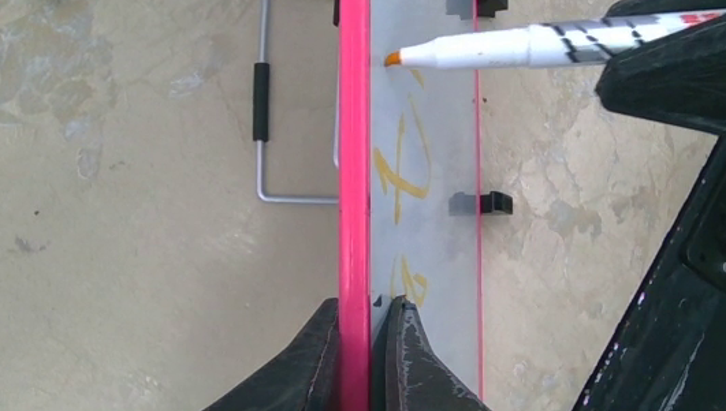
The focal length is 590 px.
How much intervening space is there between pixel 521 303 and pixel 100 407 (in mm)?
285

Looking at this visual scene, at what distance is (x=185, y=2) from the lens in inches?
15.57

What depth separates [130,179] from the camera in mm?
377

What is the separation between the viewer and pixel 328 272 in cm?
39.5

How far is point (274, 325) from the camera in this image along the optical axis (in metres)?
0.39

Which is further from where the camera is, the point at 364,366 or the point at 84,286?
the point at 84,286

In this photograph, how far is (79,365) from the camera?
0.36 meters

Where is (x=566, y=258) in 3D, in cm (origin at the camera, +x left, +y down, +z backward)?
(-15.3, 4.0, -43.2)

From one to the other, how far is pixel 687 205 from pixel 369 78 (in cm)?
42.6

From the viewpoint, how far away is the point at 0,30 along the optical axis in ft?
1.22

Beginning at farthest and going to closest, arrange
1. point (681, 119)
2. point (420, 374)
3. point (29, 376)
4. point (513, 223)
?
point (513, 223), point (29, 376), point (681, 119), point (420, 374)

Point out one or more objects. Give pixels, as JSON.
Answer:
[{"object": "wire handle", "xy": [261, 103]}]

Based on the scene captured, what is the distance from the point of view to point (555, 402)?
41.9 cm

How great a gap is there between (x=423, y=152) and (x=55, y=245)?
279 mm

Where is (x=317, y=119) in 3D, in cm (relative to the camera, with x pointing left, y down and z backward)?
(3.0, -5.8, -40.4)

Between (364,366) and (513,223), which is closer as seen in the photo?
(364,366)

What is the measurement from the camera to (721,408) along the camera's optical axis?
43.6 centimetres

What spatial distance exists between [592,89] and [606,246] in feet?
0.41
